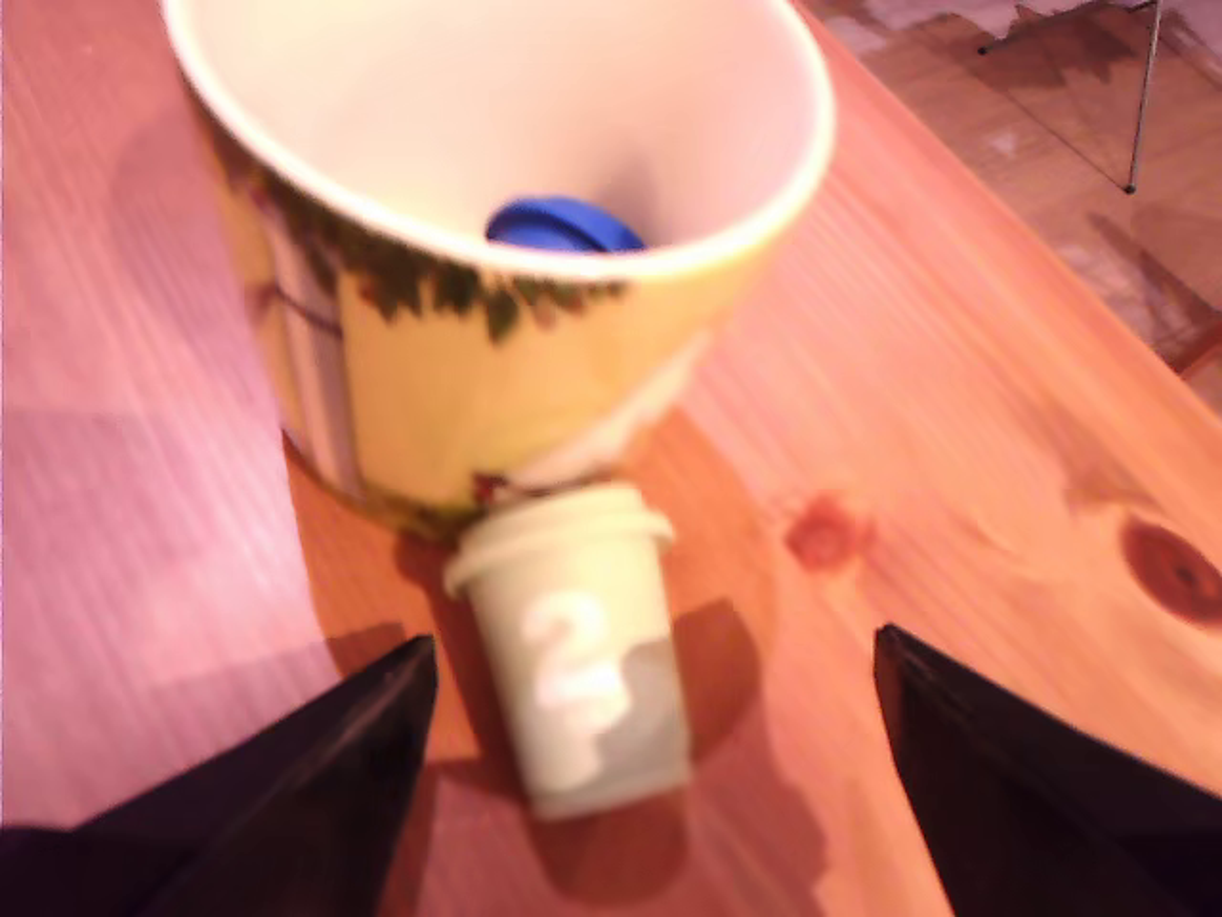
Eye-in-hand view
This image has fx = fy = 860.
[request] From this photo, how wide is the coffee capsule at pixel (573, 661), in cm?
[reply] Just about 2.7 cm.
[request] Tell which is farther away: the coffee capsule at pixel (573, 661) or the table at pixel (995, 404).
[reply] The table is the more distant one.
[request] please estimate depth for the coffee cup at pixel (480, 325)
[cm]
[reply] About 9.4 cm from the camera.
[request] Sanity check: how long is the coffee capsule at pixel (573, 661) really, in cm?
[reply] 4.4 cm end to end.
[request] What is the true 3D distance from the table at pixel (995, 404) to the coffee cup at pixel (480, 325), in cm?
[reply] I get 15.1 cm.
